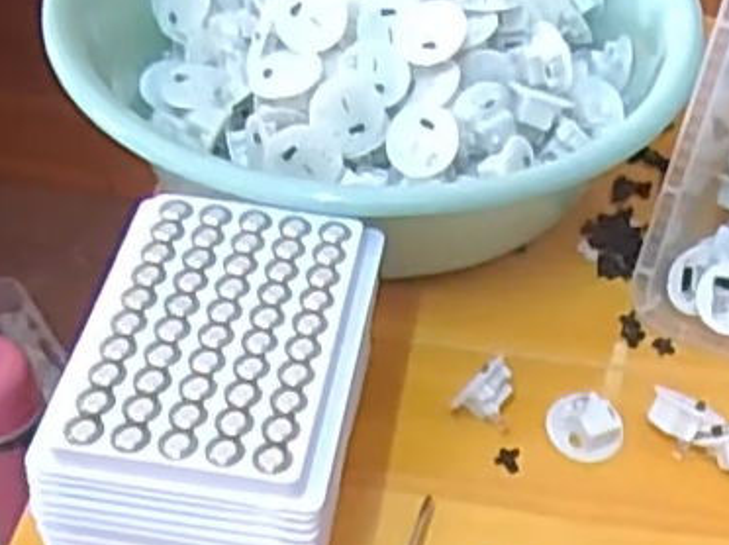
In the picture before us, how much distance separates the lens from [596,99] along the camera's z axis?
0.506 metres

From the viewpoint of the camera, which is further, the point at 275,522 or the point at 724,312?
the point at 724,312

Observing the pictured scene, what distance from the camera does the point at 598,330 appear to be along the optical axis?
1.657 feet

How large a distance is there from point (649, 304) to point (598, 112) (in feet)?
0.297

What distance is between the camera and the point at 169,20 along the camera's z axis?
55.3 centimetres

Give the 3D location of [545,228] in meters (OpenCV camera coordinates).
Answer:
(0.087, -0.021, 0.528)

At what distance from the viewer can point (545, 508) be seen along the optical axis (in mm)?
448

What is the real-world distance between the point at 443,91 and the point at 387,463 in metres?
0.164

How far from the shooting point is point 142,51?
0.556m

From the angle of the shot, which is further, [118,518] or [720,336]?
[720,336]

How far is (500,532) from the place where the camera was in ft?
1.446

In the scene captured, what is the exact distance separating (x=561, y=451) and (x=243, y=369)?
6.08 inches

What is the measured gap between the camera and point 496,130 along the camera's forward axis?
0.487 meters

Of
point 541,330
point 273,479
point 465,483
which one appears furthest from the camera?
point 541,330

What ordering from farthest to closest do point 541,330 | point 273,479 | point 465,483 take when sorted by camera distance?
point 541,330, point 465,483, point 273,479

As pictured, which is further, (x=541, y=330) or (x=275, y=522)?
(x=541, y=330)

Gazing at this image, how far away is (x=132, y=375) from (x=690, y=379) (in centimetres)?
24.7

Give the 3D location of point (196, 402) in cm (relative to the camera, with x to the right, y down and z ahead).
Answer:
(-5.5, 4.3, 36.8)

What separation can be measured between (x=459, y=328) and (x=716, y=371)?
11.6 cm

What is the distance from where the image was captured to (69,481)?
36.3cm

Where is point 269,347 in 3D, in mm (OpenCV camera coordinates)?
(-32, 26, 383)

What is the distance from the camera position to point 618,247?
53.1 centimetres
